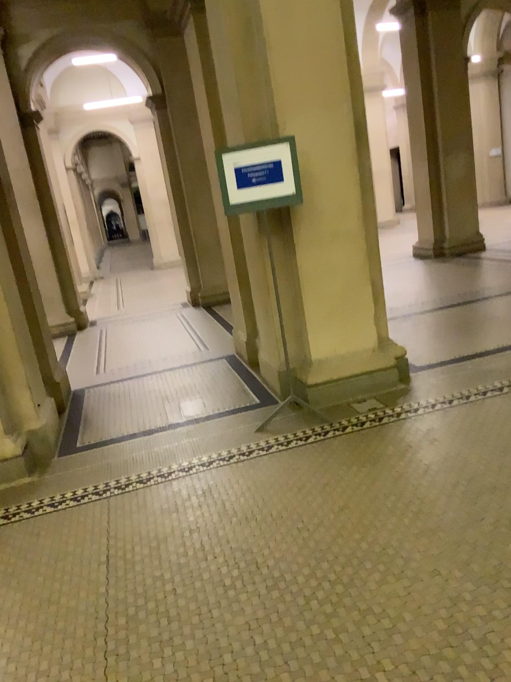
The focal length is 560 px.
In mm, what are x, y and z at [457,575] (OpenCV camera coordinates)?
(758, 900, 2100)

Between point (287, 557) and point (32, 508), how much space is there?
61.9 inches

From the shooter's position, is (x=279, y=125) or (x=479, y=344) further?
(x=479, y=344)

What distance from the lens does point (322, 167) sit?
3752 mm

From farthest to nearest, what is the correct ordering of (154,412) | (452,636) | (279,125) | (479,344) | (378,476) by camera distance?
(479,344) → (154,412) → (279,125) → (378,476) → (452,636)

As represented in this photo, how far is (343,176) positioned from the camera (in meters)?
3.81

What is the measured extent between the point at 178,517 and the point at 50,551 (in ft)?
2.03

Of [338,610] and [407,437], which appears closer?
[338,610]

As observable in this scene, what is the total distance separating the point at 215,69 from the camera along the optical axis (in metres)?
4.00

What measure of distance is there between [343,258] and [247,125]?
3.76 feet

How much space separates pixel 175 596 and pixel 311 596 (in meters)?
0.54

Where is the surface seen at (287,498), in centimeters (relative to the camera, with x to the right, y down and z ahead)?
(17, 82, 283)

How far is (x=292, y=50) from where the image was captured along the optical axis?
11.8 feet

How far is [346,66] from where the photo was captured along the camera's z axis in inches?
151

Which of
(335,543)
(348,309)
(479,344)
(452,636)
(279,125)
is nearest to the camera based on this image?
(452,636)

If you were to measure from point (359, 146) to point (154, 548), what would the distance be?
9.45ft

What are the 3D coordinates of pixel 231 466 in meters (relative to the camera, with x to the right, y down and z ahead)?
(-0.13, 0.77, 3.28)

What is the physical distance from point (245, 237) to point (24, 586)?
254 centimetres

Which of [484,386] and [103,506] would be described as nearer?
[103,506]

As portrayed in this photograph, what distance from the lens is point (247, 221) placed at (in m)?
3.87

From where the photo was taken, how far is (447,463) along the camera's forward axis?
289 centimetres

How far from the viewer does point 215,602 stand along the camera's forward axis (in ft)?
7.12

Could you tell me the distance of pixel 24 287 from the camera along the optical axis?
4379 millimetres
